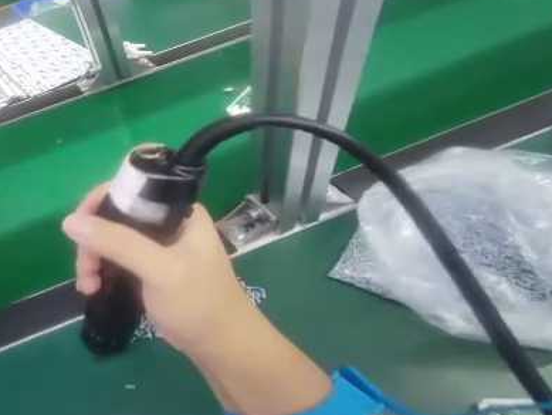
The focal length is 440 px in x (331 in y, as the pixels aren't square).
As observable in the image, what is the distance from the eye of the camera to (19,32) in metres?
0.672

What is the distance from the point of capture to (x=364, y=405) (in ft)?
0.869

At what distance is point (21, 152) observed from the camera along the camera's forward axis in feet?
1.623

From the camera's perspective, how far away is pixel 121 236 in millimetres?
206

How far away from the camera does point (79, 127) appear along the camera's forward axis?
534 millimetres

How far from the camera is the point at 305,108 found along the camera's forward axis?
266 mm

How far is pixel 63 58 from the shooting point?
610mm

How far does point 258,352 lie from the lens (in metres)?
0.239
